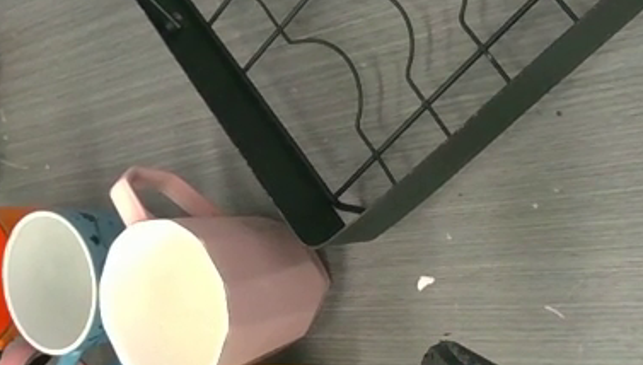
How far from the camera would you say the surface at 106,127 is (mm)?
roughly 512 mm
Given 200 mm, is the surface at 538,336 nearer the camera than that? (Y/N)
N
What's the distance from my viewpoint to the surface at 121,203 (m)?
roughly 0.368 m
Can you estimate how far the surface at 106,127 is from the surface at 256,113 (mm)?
roughly 161 mm
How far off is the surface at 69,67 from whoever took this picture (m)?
roughly 0.529 m
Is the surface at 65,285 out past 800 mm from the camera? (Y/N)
N
